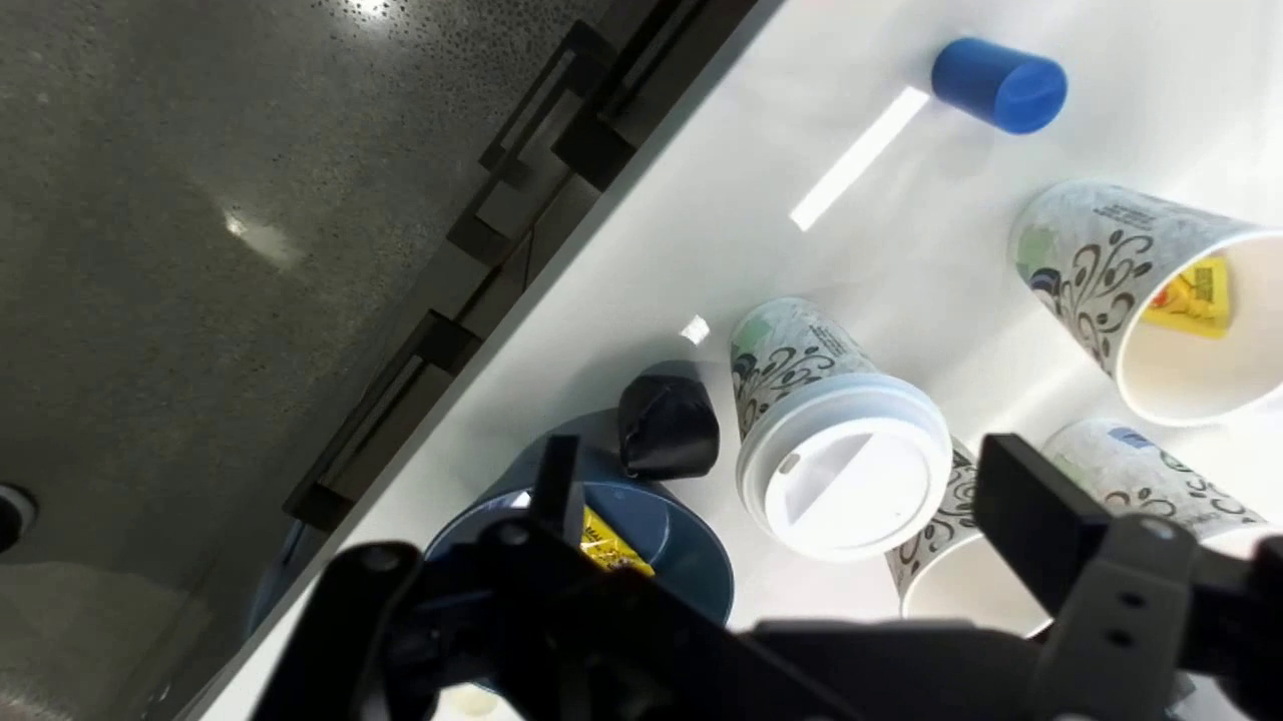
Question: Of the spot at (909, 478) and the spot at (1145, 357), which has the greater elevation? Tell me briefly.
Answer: The spot at (909, 478) is higher.

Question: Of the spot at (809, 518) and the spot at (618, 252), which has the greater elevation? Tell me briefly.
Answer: It's the spot at (809, 518).

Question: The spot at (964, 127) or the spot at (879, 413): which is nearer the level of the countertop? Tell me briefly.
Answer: It's the spot at (964, 127).

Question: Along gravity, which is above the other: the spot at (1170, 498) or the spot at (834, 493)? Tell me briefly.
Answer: The spot at (834, 493) is higher.

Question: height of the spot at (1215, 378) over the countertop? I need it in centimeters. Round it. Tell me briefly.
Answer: It's 9 centimeters up.

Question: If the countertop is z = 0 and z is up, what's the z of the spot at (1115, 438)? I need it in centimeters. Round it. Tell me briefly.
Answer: It's 2 centimeters up.

